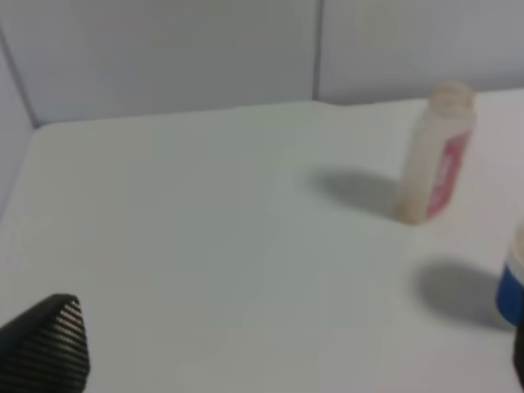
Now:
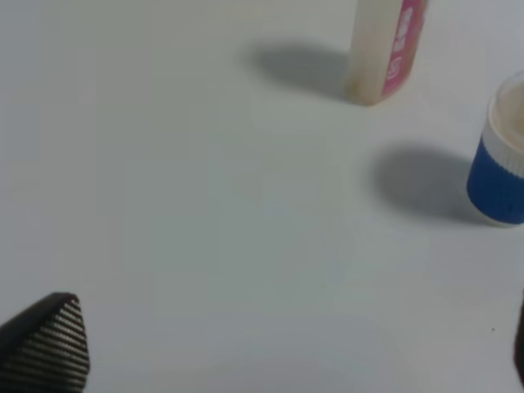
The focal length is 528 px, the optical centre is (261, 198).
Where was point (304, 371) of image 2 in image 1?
out of view
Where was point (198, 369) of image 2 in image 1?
out of view
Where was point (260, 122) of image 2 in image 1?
[323, 232]
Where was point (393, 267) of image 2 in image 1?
[429, 362]
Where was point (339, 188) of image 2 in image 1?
[386, 292]
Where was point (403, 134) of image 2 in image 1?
[442, 251]
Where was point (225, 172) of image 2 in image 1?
[293, 272]
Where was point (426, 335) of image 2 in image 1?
out of view
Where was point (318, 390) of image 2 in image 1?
out of view
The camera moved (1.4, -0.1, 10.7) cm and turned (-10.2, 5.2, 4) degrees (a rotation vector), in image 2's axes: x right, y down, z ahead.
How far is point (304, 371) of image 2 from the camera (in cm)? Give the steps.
Match in image 1: out of view, so can't triangulate
Depth ≈ 31.6 cm
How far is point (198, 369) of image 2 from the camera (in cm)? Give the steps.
Match in image 1: out of view, so can't triangulate
Depth ≈ 31.8 cm
